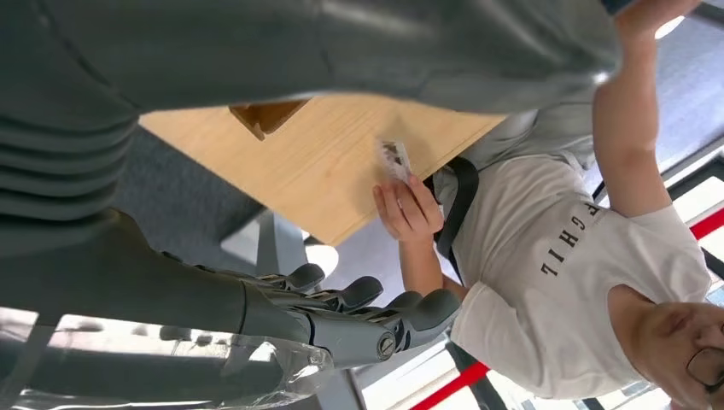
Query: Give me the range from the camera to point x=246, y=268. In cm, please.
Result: Approx. 169.5 centimeters.
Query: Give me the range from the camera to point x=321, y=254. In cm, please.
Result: Approx. 180.5 centimeters.
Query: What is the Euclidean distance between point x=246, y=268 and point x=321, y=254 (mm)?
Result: Approx. 357 millimeters.
